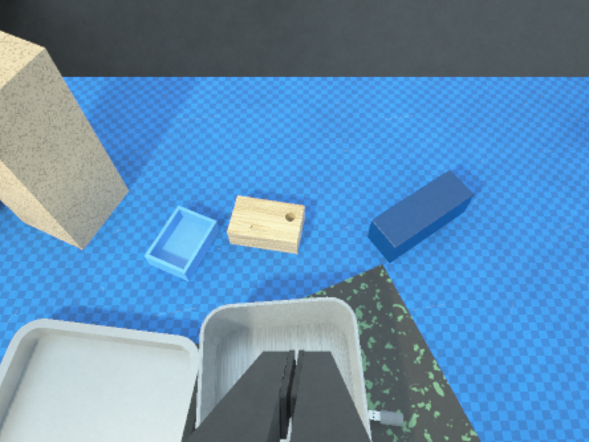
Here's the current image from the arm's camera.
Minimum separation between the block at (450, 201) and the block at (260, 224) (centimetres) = 7.9
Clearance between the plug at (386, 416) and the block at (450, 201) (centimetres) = 15.9
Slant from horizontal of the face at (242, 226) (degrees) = 1
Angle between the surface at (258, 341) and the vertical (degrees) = 90
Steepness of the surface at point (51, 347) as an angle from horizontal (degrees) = 0
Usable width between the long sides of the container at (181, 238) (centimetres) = 4.4
